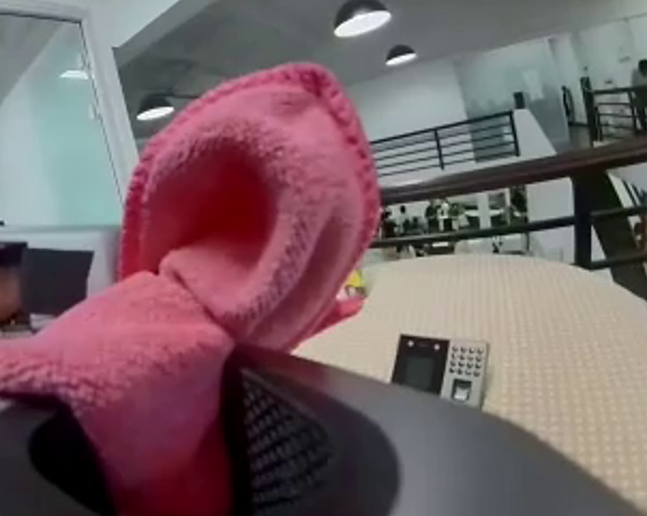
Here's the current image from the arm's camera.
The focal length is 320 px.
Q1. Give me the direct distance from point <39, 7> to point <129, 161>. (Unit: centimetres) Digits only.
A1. 103

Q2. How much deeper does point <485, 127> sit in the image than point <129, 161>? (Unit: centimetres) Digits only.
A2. 449

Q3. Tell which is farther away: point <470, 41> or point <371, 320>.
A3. point <470, 41>

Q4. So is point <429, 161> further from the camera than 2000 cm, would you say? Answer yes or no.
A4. No

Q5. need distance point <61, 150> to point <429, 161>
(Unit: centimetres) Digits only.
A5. 653

